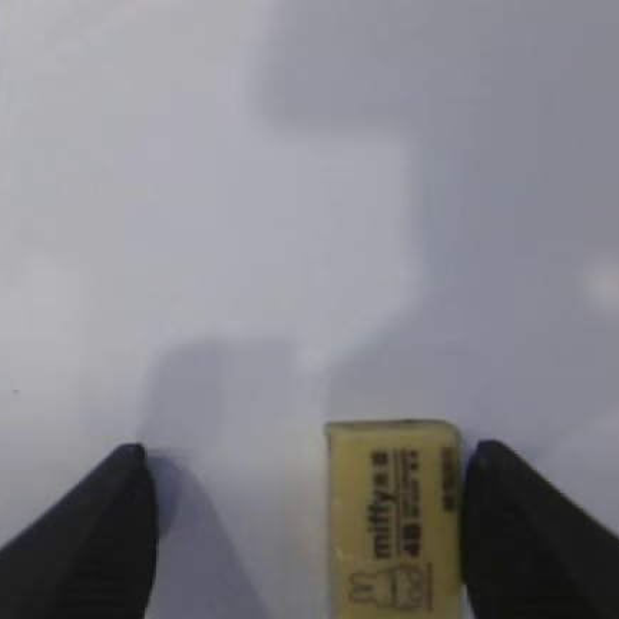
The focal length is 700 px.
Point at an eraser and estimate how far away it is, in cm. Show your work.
Position in the image: (394, 520)
Opposite edges: (329, 525), (459, 522)
Size in pixels = √((459 − 329)² + (525 − 522)²) = 130 px
Real size ≈ 2.1 cm
Distance from the camera = focal length × real size / size in pixels = 700 × 2.1 / 130 = 11.3 cm
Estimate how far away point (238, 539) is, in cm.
12.6
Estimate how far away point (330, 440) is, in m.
0.12
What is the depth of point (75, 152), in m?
0.12
